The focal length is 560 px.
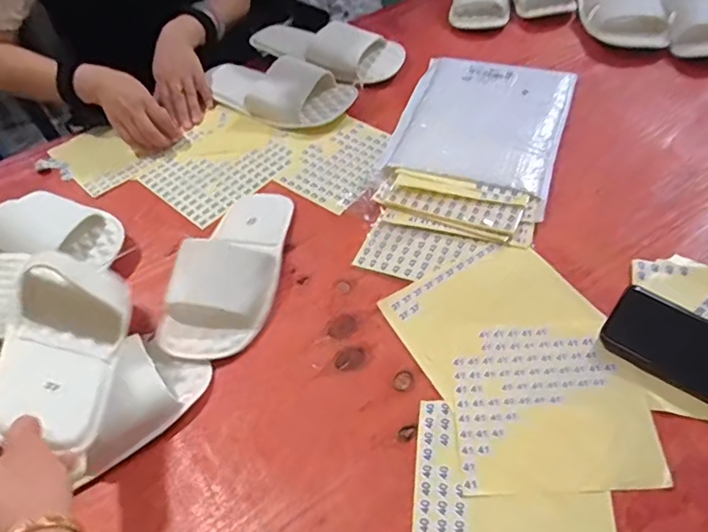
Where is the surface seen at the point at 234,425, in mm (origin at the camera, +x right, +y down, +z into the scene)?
(-108, 146, 527)

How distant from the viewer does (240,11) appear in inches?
39.84

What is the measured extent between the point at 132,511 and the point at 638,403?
1.458 feet

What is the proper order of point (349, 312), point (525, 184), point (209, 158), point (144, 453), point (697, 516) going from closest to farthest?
point (697, 516)
point (144, 453)
point (349, 312)
point (525, 184)
point (209, 158)

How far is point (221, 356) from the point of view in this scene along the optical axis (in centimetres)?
56.8

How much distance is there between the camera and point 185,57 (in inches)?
33.10

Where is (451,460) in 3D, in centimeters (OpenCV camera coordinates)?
(8.4, 16.5, 47.7)

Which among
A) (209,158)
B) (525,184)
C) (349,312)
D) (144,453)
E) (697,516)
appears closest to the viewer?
(697,516)

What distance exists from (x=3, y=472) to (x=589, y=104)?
0.751 metres

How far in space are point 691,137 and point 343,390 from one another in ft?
1.811

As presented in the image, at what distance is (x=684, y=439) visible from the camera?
45.7cm

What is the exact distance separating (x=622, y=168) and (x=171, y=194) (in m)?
0.574

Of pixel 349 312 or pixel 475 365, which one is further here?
pixel 349 312

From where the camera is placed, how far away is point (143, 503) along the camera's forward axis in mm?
496

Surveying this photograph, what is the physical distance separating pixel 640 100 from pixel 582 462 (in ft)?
1.709

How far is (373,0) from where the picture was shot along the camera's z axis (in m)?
0.996

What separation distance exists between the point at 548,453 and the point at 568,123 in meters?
0.465

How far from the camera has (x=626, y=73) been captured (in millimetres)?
779

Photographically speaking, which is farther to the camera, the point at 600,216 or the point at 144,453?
the point at 600,216

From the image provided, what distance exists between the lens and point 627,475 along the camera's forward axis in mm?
446

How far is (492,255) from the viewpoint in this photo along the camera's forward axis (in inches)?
23.48

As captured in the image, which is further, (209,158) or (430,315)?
(209,158)

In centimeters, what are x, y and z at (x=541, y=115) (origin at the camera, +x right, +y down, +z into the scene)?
(25.2, -20.2, 72.3)
